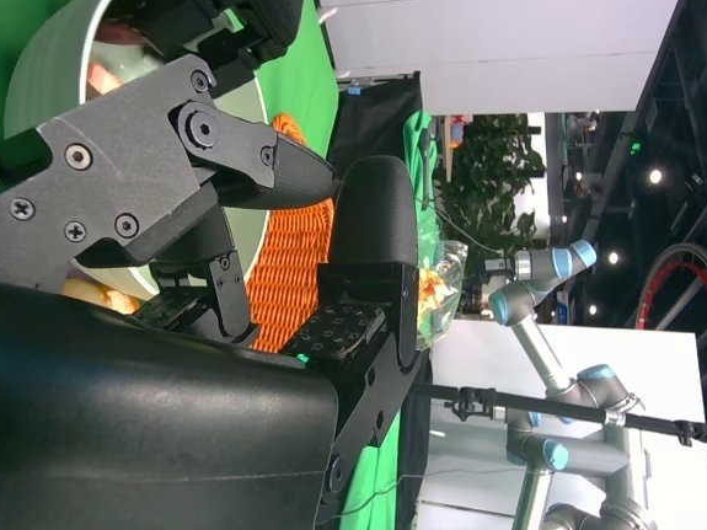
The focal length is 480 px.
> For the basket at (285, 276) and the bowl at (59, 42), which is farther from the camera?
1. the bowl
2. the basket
2
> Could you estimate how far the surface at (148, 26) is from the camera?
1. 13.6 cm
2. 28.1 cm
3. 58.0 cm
2
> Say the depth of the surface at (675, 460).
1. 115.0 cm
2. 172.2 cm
2
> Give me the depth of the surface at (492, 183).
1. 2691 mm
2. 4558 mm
2
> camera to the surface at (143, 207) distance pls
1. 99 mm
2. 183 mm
1
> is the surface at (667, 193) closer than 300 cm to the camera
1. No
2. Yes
1
